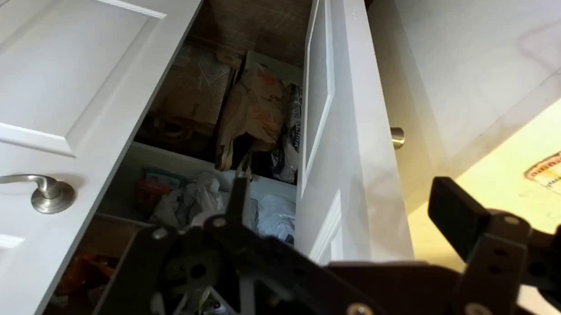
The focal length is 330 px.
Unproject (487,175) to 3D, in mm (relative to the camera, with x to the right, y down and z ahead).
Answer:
(324, 28, 524)

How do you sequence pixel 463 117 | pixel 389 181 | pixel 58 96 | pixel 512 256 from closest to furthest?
pixel 512 256 → pixel 389 181 → pixel 463 117 → pixel 58 96

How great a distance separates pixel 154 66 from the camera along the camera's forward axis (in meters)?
0.916

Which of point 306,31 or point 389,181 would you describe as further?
point 306,31

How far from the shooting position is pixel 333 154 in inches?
17.69

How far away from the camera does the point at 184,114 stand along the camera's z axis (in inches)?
49.80

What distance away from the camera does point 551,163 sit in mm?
489

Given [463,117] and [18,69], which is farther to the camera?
[18,69]

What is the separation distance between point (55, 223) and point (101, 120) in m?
0.260

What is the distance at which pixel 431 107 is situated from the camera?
681mm

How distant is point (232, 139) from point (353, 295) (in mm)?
1047

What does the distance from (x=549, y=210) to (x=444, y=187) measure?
0.577 m

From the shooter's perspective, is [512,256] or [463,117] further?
[463,117]

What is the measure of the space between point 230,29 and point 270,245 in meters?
1.391

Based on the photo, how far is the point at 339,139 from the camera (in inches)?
16.59

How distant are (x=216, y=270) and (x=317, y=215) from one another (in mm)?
411

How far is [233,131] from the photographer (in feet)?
3.662

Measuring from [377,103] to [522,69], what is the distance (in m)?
0.272

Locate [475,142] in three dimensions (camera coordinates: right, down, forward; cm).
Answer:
(30.6, -2.4, 52.9)

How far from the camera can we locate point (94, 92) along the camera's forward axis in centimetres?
80.2

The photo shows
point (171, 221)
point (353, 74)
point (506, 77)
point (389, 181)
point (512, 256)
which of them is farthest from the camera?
point (171, 221)

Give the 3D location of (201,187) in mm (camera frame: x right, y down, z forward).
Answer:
(-297, 115, 1259)

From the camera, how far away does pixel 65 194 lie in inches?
24.30
